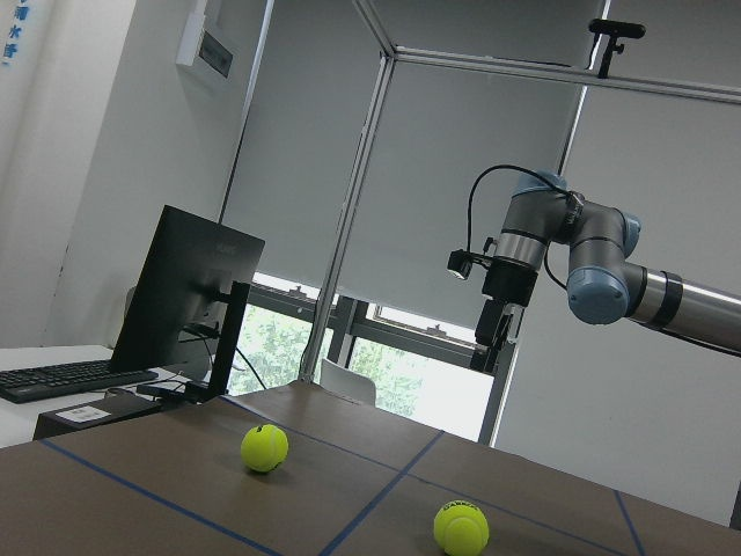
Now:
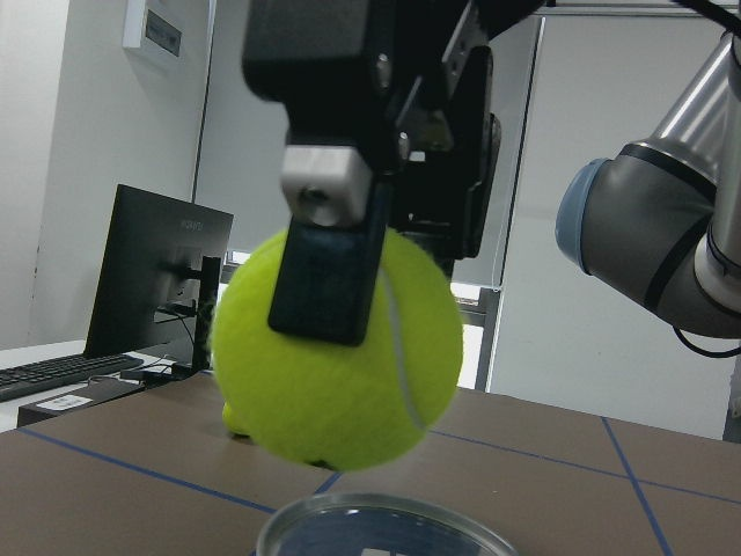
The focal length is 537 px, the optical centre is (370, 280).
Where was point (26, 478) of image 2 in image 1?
[46, 496]
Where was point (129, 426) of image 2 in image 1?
[147, 449]
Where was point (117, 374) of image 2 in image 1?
[132, 387]
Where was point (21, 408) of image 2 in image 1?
[41, 415]
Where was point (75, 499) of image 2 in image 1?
[94, 525]
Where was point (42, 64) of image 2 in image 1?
[97, 72]
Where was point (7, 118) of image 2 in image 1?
[56, 120]
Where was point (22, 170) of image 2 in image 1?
[63, 171]
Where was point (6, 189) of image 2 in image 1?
[45, 187]
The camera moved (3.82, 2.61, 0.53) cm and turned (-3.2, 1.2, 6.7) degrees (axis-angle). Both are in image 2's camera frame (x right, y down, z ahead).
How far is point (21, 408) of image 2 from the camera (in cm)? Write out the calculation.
Match in image 1: (41, 415)
Lens distortion: small
With the camera's turn undone = (41, 415) rotated by (3.2, -1.2, -6.7) degrees = (47, 423)
Disparity in x = 47 - 21 = 26 px
Pixels from centre = 47 - 370 = -323 px
Depth = (focal length × move right - pixels from centre × move ahead) / disparity = (537 × 3.82 - (-323) × 0.53) / 26 = (2051.34 - (-171.19)) / 26 = 2222.53 / 26 = 85.5 cm
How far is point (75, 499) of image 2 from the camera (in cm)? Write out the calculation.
Match in image 1: (94, 525)
Lens distortion: small
With the camera's turn undone = (94, 525) rotated by (3.2, -1.2, -6.7) degrees = (115, 522)
Disparity in x = 115 - 75 = 40 px
Pixels from centre = 115 - 370 = -255 px
Depth = (focal length × move right - pixels from centre × move ahead) / disparity = (537 × 3.82 - (-255) × 0.53) / 40 = (2051.34 - (-135.15)) / 40 = 2186.49 / 40 = 54.7 cm
